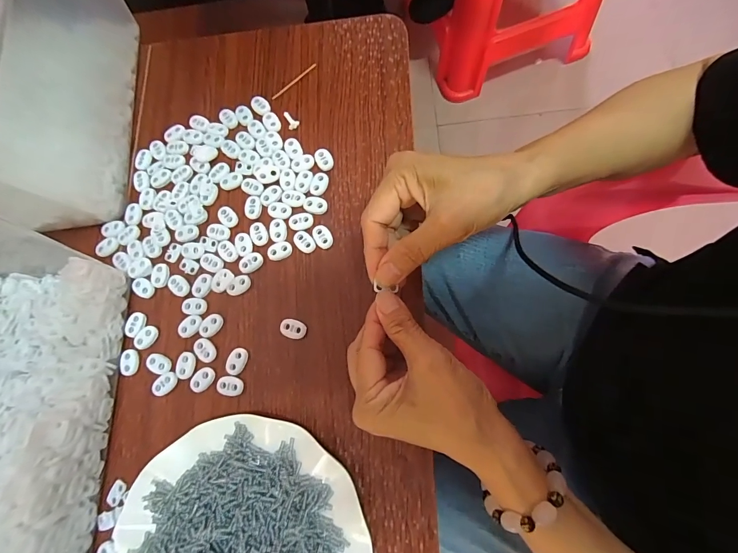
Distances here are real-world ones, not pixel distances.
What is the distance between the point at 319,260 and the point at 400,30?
25.3cm

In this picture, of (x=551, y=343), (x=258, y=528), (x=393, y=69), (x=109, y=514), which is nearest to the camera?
(x=258, y=528)

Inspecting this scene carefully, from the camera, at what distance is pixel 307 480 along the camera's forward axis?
0.860 feet

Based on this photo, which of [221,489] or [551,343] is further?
[551,343]

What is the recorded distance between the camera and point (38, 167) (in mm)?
335

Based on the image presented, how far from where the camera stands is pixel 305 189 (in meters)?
0.332

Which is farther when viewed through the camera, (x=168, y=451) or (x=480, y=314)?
(x=480, y=314)

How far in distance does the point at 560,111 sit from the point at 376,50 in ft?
2.366

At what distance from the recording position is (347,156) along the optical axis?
341 mm

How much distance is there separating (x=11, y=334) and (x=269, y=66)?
1.158 ft

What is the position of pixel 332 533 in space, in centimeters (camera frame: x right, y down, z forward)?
(-2.6, 18.4, 25.4)

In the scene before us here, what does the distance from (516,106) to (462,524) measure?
0.918 metres

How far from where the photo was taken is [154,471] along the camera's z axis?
27.0cm

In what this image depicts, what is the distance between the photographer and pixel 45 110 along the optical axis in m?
0.366

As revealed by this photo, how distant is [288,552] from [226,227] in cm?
26.6

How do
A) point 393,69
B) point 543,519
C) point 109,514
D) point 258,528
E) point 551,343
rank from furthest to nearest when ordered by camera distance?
point 551,343 > point 393,69 > point 109,514 > point 258,528 > point 543,519

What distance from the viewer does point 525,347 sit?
420mm

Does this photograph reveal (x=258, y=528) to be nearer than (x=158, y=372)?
Yes

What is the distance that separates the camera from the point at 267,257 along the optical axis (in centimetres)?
32.3

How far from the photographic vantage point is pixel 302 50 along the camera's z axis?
1.212 ft

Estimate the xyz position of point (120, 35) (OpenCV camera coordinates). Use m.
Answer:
(-0.276, -0.268, 0.394)

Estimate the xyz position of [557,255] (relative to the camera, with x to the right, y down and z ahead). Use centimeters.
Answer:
(21.8, -2.5, 41.0)

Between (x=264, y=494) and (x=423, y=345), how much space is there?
0.169 metres
